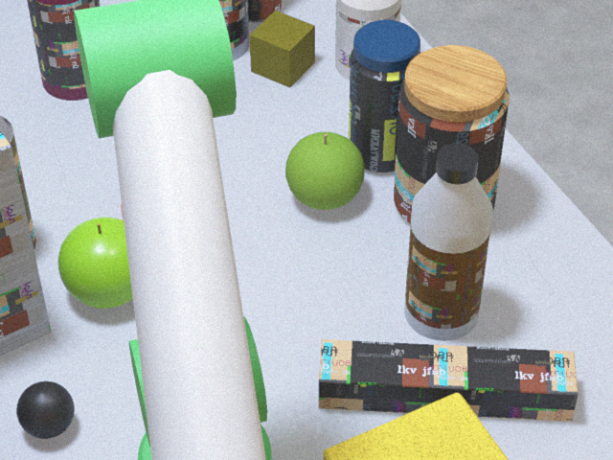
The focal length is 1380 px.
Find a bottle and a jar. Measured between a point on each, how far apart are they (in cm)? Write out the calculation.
Bottle: pixel (448, 247), depth ~ 102.7 cm
Jar: pixel (378, 89), depth ~ 116.2 cm
Offset across the image ~ 13.9 cm
Depth offset = 116.2 - 102.7 = 13.5 cm
Distance = sqrt(offset across the image**2 + depth offset**2) = sqrt(13.9**2 + 13.5**2) = 19.4 cm
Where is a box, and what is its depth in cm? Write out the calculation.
Pixel: (446, 375)
Opposite edges: (319, 374), (577, 386)
Apparent size = sqrt((577 - 319)**2 + (386 - 374)**2) = 258 px
Physical size ~ 19.2 cm
Distance = focal length * physical size / apparent size = 1380 * 19.2 / 258 = 102.7 cm
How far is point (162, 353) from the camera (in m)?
0.694
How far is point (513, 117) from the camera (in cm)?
240.0
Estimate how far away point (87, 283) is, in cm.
108.6
